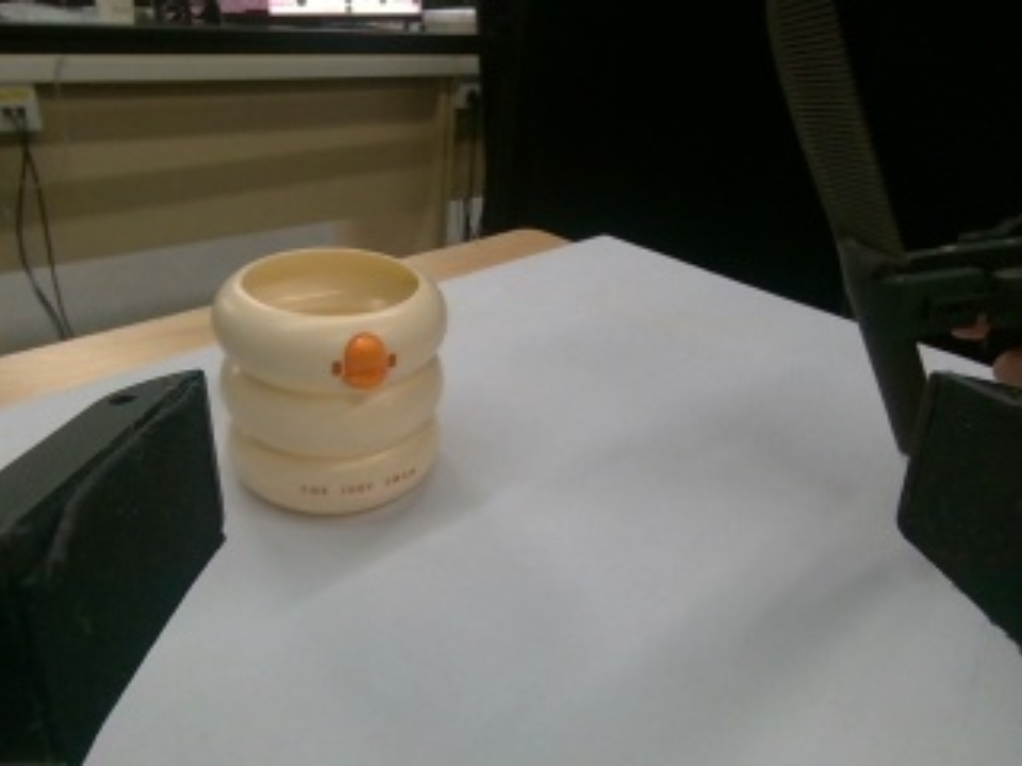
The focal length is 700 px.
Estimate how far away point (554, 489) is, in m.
0.354
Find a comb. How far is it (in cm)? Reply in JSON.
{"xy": [841, 177], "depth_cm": 25.1}
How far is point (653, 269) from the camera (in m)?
0.637
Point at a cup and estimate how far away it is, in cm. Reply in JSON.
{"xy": [327, 381], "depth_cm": 27.7}
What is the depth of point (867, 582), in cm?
31.3
